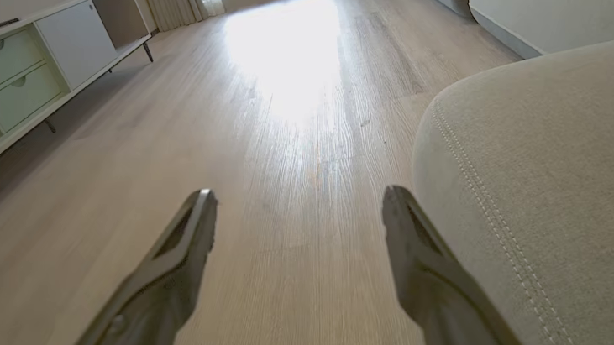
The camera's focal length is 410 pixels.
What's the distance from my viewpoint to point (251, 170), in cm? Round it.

114 cm

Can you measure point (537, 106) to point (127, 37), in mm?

2342 mm

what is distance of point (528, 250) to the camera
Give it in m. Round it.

0.29 m

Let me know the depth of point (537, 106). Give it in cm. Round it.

39 cm

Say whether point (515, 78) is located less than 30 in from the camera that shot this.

yes

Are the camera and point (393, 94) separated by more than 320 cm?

no

